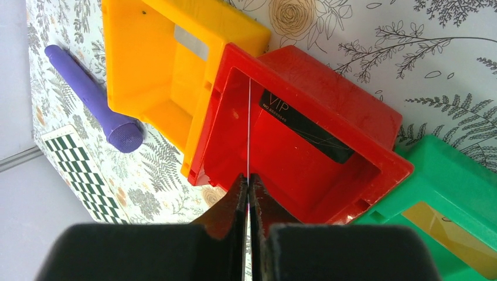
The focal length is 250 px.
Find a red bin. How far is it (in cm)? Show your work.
Position in the image: (328, 93)
Edges: (209, 103), (410, 172)
Apparent span = √((410 - 209)² + (172 - 103)²) = 213 px
Actual span ≈ 12.5 cm
Depth = focal length × actual span / apparent span = 250 × 12.5 / 213 = 14.7 cm
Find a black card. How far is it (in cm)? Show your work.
Position in the image: (305, 126)
Edges: (261, 96), (348, 159)
Apparent span = √((348 - 261)² + (159 - 96)²) = 107 px
Actual span ≈ 8.8 cm
Depth = focal length × actual span / apparent span = 250 × 8.8 / 107 = 20.6 cm
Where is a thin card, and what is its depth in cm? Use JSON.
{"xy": [248, 129], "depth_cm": 23.5}
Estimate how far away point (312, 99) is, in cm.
13.3
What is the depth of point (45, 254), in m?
0.846
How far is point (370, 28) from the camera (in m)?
0.170
